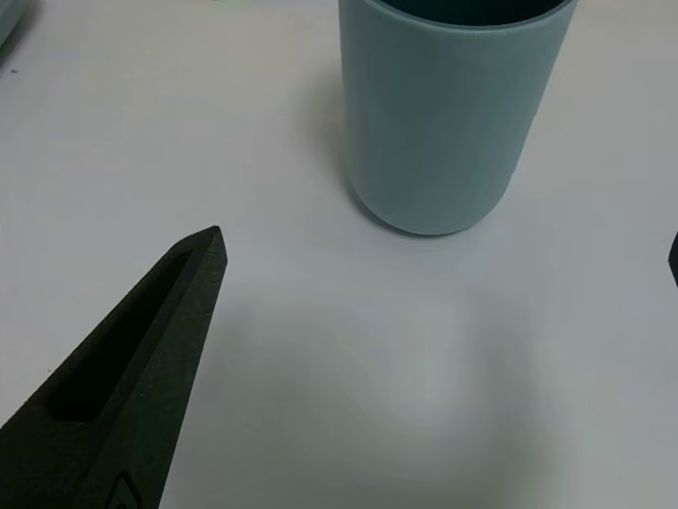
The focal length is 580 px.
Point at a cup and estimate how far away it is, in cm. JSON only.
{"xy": [457, 9], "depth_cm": 21.5}
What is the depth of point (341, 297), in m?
0.222
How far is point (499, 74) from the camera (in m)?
0.158
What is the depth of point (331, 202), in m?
0.245
